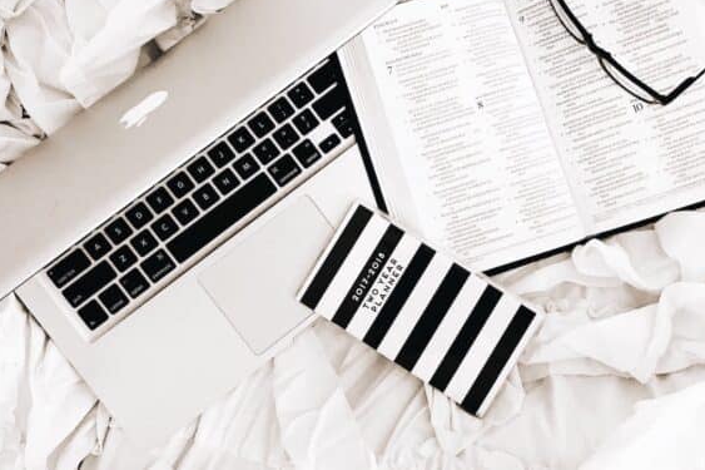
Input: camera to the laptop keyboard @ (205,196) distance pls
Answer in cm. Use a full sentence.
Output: The distance from the camera to the laptop keyboard @ (205,196) is 79.6 cm.
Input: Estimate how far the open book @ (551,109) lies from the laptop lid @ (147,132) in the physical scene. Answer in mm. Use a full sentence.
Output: A string stretched from the laptop lid @ (147,132) to the open book @ (551,109) would measure 308 mm.
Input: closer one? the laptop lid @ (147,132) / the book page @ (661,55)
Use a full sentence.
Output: When the laptop lid @ (147,132) and the book page @ (661,55) are compared by distance to the camera, the closer is the laptop lid.
